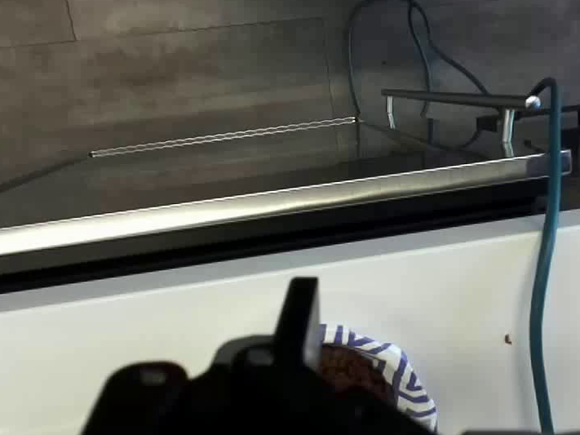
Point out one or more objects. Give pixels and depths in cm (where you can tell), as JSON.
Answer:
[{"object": "patterned bowl", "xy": [415, 399], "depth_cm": 37.0}, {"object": "blue cable", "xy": [537, 302]}]

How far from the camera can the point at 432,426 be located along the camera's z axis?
1.280ft

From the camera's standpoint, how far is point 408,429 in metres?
0.086

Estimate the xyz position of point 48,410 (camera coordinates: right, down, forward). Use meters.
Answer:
(-0.157, 0.127, 0.413)

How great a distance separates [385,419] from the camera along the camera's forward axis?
0.088 metres

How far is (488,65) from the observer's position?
1556 mm

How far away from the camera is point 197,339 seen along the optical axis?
40.4 centimetres

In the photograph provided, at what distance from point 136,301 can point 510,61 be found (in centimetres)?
142.2

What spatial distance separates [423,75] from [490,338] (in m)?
1.262

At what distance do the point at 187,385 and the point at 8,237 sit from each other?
1.312 ft

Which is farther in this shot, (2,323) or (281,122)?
(281,122)

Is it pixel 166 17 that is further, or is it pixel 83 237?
pixel 166 17

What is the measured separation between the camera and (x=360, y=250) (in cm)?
41.1

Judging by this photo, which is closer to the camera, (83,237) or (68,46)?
(83,237)

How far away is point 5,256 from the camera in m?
0.452

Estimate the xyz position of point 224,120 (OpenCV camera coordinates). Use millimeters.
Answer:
(-163, -249, 1582)

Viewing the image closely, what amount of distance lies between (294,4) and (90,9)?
48.6 cm

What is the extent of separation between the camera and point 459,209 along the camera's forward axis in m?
0.467
